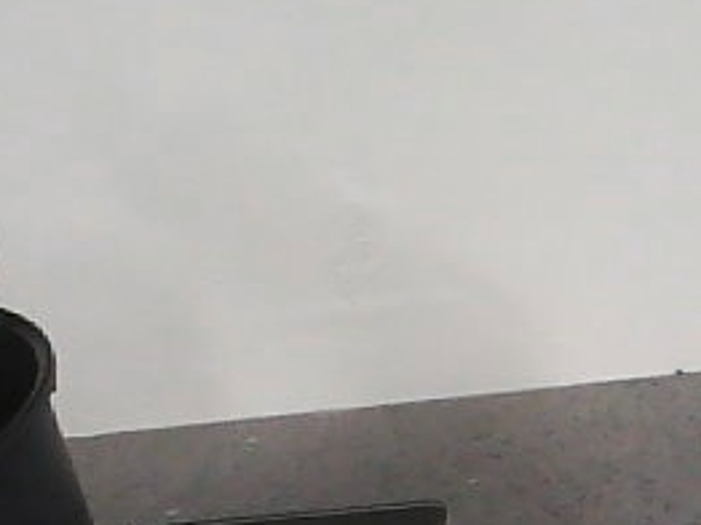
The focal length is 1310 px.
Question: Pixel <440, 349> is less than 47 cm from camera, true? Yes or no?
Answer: No.

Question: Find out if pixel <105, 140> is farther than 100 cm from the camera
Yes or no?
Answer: No.

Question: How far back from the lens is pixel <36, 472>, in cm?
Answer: Looks like 34.6 cm.

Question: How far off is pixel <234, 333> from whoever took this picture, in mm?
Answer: That's 632 mm.

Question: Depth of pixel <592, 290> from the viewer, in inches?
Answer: The depth is 23.6 in.

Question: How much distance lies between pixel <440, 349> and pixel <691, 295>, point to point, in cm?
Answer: Around 12.1 cm.

